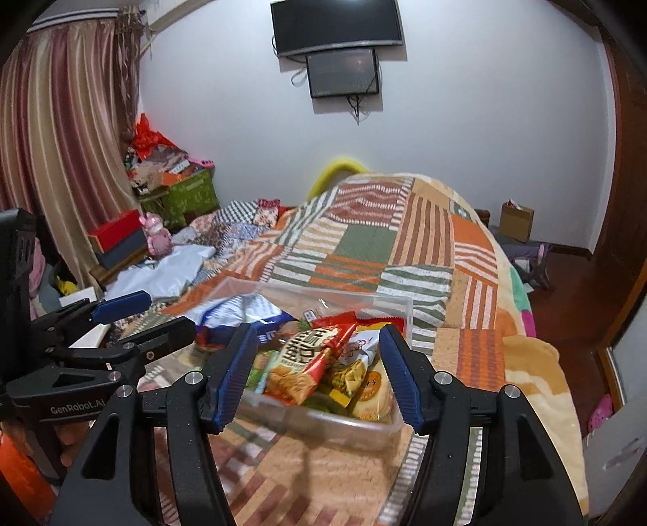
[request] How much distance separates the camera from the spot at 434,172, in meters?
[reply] 1.319 meters
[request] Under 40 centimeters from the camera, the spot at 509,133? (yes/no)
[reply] no
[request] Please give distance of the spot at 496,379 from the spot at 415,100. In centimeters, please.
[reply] 144.2 centimeters
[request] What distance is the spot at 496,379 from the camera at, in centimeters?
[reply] 21.5 centimeters
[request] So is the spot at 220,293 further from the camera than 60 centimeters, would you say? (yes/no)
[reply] no
